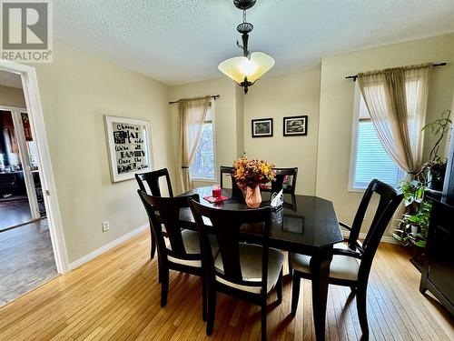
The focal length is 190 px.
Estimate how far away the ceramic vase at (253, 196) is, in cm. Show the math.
Endpoints: (256, 185), (256, 208)
Real span ≈ 20.9 cm
Apparent span = 208 − 185 = 23 px
Depth = focal length × real span / apparent span = 190 × 20.9 / 23 = 172.7 cm
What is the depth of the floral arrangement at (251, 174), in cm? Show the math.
Endpoints: (233, 173), (275, 173)
Real span ≈ 36.6 cm
Apparent span = 275 − 233 = 42 px
Depth = focal length × real span / apparent span = 190 × 36.6 / 42 = 165.6 cm
